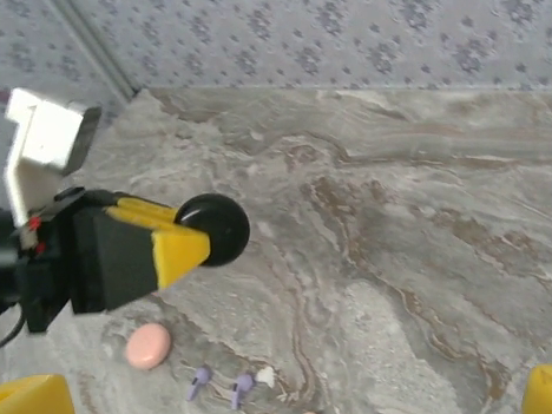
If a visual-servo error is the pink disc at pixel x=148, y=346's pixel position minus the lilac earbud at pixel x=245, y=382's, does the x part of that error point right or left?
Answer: Left.
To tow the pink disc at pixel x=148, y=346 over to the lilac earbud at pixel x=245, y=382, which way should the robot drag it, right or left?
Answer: Right.
